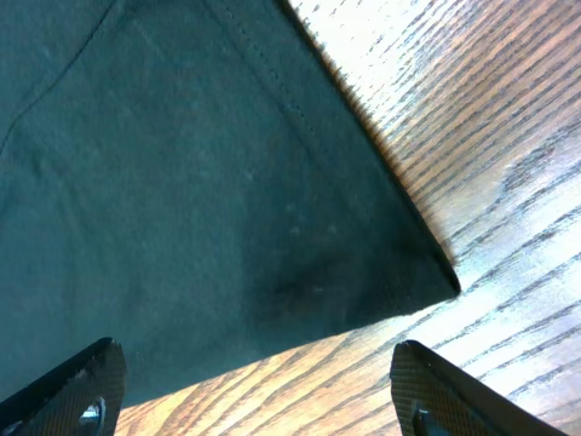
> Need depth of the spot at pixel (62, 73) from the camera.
Around 0.144 meters.
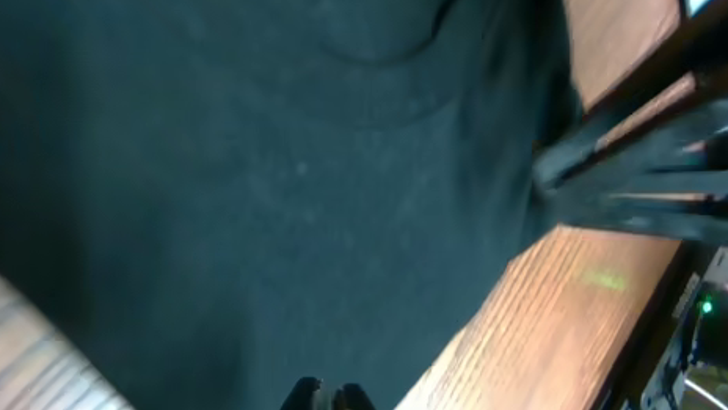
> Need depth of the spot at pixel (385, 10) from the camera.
Around 0.201 meters.
